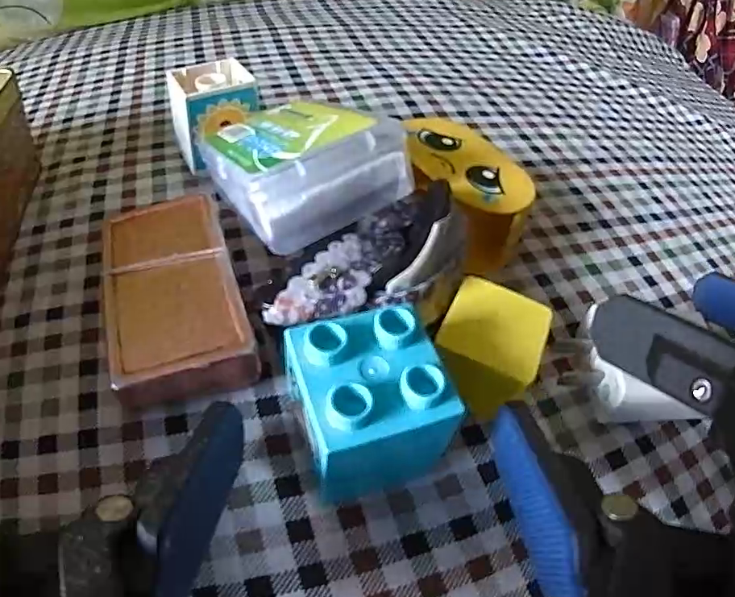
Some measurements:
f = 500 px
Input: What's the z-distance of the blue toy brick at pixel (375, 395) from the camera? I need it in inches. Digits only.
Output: 4
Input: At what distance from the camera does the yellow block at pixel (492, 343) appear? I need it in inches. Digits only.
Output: 5
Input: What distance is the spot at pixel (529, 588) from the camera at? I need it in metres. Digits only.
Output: 0.11
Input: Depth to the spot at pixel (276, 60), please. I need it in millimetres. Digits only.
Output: 289
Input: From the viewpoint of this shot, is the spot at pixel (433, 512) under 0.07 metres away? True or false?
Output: false
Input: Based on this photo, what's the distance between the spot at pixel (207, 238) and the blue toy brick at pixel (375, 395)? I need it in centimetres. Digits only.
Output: 8
